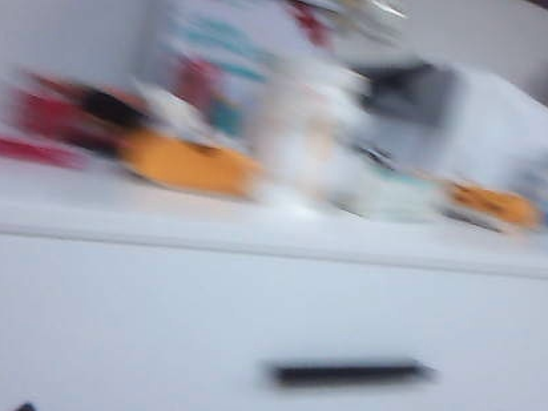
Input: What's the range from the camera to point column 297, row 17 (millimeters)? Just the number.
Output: 929
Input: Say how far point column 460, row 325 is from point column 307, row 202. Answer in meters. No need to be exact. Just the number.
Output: 0.18
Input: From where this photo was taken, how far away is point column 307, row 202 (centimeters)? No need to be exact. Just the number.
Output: 52
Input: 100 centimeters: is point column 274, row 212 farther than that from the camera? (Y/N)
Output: N.
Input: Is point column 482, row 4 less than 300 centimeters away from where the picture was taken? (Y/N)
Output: Y.
